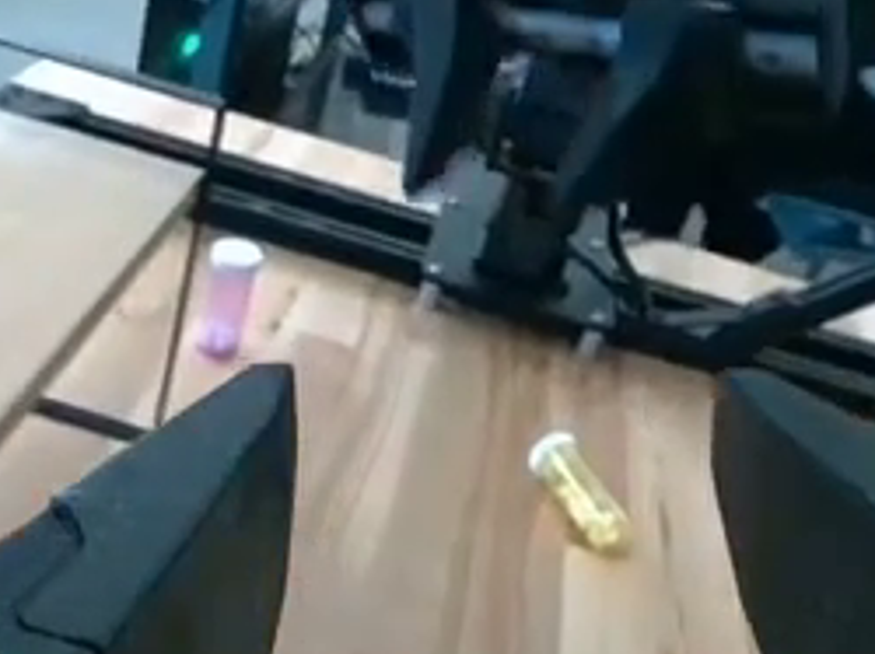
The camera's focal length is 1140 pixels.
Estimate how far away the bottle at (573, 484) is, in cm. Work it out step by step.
True size ≈ 6.7 cm
Edge pixels: (543, 442), (620, 550)
Size in the image = sqrt((620 - 543)^2 + (550 - 442)^2) = 133 px
Distance = focal length * true size / size in the image = 1140 * 6.7 / 133 = 57.4 cm
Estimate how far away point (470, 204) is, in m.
0.80
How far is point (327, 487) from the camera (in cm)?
55.1
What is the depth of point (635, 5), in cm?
43.4
